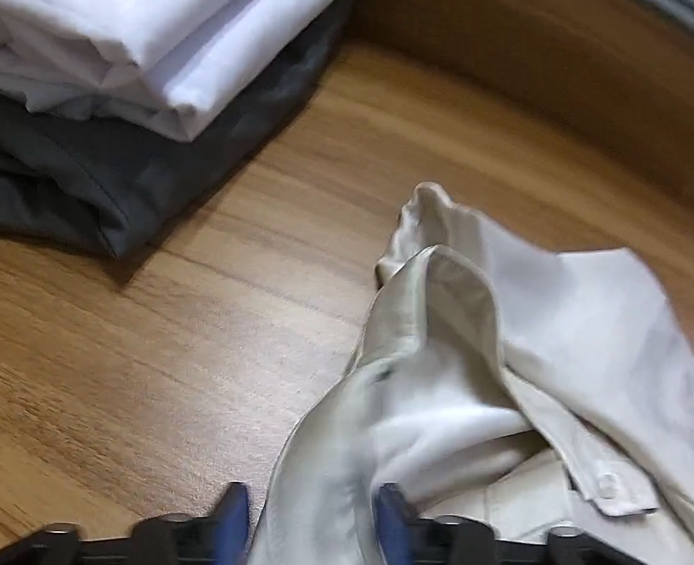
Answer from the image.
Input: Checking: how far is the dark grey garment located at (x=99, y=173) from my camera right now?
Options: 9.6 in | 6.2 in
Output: 9.6 in
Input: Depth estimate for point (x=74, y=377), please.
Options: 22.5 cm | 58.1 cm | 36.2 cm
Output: 22.5 cm
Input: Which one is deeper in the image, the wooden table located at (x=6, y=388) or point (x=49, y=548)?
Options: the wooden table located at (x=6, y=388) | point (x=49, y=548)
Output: the wooden table located at (x=6, y=388)
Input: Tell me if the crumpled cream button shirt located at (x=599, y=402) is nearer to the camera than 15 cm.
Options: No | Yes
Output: No
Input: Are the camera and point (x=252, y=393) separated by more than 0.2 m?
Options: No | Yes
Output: Yes
